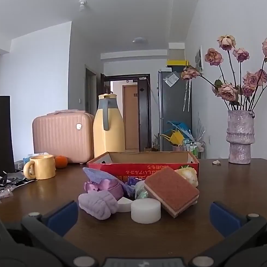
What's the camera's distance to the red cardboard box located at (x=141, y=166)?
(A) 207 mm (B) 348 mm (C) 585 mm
C

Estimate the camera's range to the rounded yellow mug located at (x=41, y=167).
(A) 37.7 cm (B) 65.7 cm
B

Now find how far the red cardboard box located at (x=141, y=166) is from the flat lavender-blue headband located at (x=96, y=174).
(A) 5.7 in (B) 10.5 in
A

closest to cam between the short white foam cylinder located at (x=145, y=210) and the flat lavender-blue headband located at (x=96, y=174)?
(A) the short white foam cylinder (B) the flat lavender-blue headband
A

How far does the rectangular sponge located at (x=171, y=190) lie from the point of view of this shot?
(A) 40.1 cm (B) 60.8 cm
A

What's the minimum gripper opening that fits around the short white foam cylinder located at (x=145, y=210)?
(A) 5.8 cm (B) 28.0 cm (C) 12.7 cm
A

